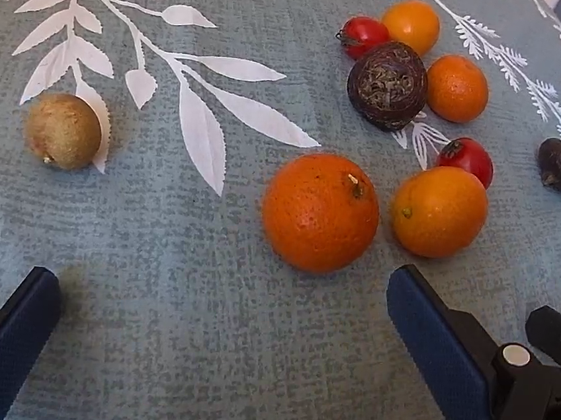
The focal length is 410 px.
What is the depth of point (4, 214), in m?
0.120
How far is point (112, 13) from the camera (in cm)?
19.6
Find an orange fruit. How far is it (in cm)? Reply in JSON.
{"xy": [320, 203], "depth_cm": 11.6}
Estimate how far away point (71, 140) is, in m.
0.123
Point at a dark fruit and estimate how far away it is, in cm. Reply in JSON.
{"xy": [386, 80], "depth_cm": 17.0}
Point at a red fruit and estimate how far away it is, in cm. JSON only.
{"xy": [467, 155], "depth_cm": 15.9}
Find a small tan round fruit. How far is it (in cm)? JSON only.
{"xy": [63, 131], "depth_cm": 12.2}
